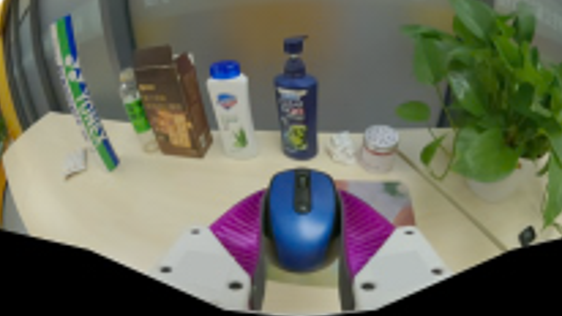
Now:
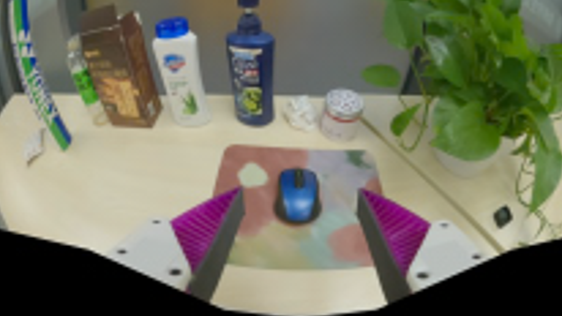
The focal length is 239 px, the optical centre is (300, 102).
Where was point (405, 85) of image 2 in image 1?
[440, 119]
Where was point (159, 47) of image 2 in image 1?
[213, 87]
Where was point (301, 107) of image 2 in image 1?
[342, 143]
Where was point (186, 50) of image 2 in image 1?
[238, 90]
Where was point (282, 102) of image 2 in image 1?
[325, 138]
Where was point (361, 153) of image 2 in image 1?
[396, 184]
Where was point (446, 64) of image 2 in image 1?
[466, 96]
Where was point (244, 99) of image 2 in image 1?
[290, 135]
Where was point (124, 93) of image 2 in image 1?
[177, 126]
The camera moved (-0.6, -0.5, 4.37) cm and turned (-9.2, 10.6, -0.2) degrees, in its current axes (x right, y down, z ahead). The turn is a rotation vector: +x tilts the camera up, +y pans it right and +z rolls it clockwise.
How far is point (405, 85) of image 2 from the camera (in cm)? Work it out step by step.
Same point in image 1: (440, 119)
Lens distortion: too large to triangulate
Depth ≈ 63.9 cm
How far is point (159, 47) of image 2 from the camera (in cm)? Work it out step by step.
Same point in image 1: (213, 87)
Lens distortion: too large to triangulate
Depth ≈ 32.3 cm
